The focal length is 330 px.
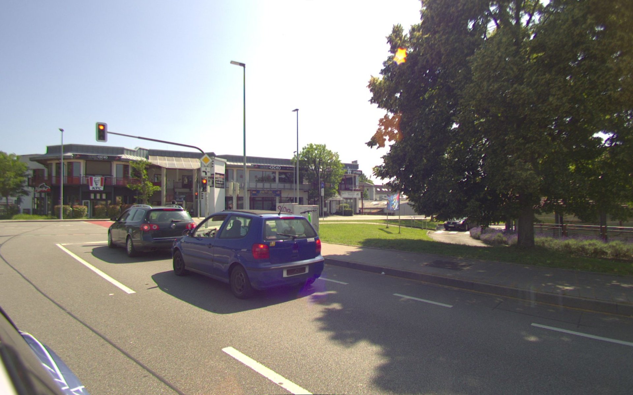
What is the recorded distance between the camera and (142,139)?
64.8 ft

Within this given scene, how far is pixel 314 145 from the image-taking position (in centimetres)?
5165

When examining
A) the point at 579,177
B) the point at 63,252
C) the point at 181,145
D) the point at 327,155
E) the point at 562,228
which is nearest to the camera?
the point at 579,177

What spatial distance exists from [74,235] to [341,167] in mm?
37067

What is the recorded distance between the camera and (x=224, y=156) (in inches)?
1912

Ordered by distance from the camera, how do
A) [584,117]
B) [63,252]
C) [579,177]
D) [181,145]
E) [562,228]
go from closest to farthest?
[579,177] → [584,117] → [63,252] → [562,228] → [181,145]

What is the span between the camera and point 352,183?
52.3 metres

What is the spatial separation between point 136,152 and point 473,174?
146 feet

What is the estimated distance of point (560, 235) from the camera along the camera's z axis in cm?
1733

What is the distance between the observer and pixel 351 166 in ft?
193

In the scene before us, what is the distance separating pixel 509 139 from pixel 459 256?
3.06m

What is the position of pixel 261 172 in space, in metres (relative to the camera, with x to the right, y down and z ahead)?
(-7.77, -3.55, 51.25)

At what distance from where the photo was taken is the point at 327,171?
164 feet

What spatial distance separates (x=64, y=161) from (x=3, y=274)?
40.7 meters

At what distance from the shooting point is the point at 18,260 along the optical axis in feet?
29.2

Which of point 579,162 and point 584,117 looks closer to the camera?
point 584,117

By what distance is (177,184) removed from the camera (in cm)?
4813

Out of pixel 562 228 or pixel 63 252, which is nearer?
pixel 63 252

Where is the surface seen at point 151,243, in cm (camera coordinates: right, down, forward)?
(-433, 123, 889)

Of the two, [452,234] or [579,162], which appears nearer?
[579,162]

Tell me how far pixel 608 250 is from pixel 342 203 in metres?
39.7

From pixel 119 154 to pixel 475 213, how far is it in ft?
145

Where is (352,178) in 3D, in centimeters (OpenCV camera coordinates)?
(649, -270, 5227)
